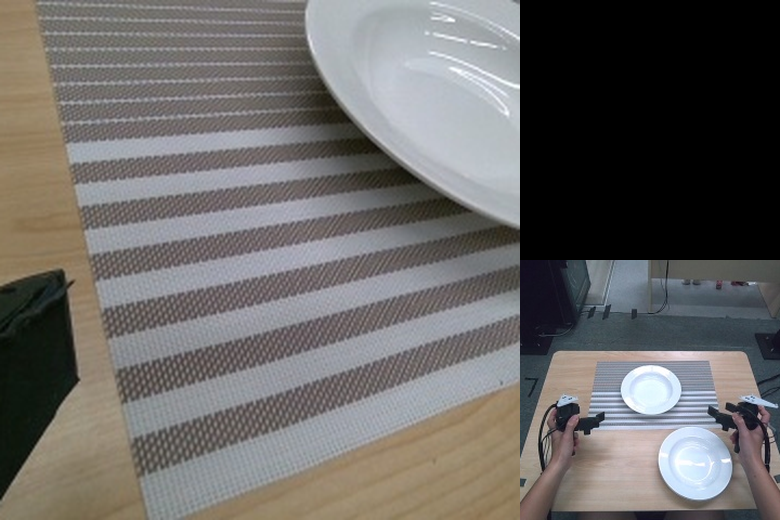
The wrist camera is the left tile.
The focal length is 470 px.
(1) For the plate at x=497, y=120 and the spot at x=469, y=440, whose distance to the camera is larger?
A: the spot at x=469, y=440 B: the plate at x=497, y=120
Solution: B: the plate at x=497, y=120
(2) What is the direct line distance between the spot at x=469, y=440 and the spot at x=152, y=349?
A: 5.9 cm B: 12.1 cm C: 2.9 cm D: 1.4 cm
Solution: B: 12.1 cm
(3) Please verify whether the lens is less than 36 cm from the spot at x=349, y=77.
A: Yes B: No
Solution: A: Yes
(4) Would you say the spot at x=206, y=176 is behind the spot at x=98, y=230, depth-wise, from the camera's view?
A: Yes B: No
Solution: A: Yes
